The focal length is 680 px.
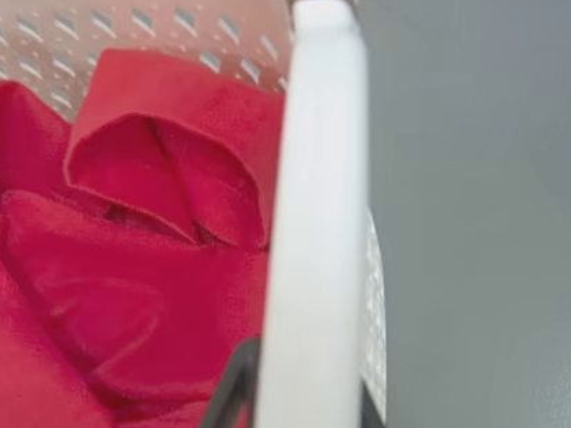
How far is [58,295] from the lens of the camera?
162mm

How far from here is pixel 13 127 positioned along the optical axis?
0.17 m

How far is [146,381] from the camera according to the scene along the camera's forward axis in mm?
156

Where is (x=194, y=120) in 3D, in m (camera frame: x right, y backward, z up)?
(-0.020, -0.151, 0.020)

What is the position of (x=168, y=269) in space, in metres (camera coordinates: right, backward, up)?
(-0.029, -0.171, -0.014)

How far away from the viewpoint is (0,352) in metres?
0.15

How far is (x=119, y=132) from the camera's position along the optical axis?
15.9cm

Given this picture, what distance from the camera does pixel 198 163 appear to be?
16.3 cm

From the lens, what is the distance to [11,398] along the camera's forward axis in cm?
14.4

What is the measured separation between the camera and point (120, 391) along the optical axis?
15.3cm

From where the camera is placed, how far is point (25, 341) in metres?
0.15
